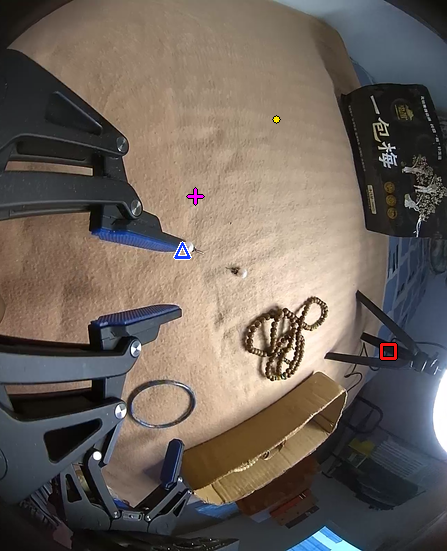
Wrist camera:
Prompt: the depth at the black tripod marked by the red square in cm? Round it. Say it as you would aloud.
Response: twenty-nine centimetres

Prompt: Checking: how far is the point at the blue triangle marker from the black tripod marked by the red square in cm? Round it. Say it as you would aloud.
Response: thirty-nine centimetres

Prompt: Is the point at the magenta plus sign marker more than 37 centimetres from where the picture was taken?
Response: no

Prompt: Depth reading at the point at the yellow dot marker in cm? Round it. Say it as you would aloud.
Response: seventeen centimetres

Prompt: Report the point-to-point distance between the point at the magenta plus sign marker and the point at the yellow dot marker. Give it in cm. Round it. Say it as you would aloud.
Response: twelve centimetres

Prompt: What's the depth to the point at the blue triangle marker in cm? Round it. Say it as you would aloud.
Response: sixteen centimetres

